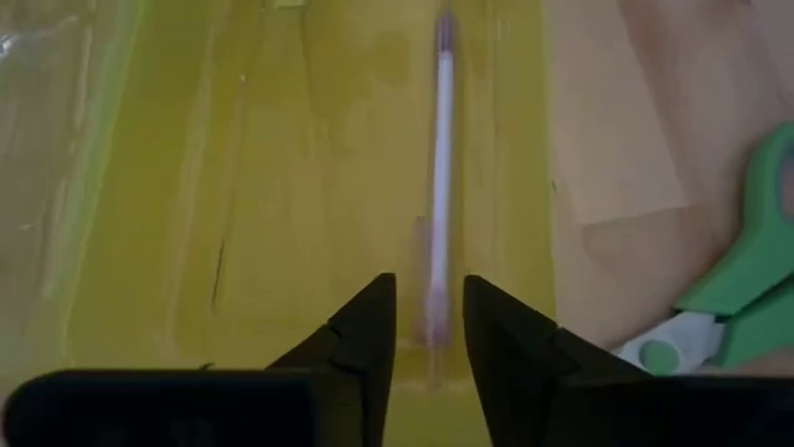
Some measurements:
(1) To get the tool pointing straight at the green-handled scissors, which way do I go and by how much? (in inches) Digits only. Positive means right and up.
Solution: +4.0, -0.8
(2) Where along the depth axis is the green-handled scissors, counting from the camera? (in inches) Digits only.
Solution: 5.3
